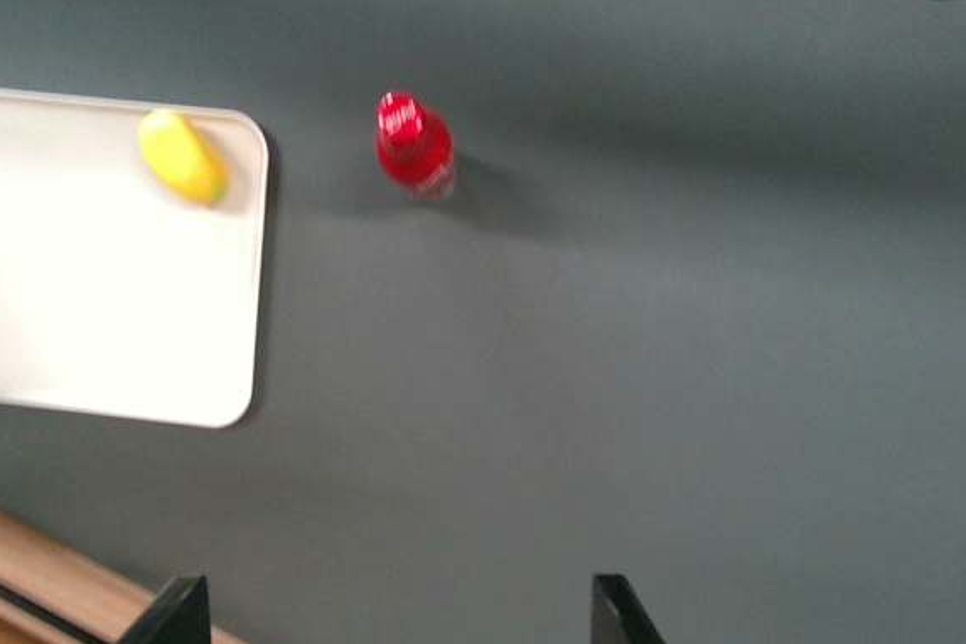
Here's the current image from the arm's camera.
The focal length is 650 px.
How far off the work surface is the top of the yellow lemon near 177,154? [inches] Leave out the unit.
1.9
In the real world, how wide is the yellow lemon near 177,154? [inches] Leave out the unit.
1.8
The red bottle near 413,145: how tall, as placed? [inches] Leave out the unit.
7.1
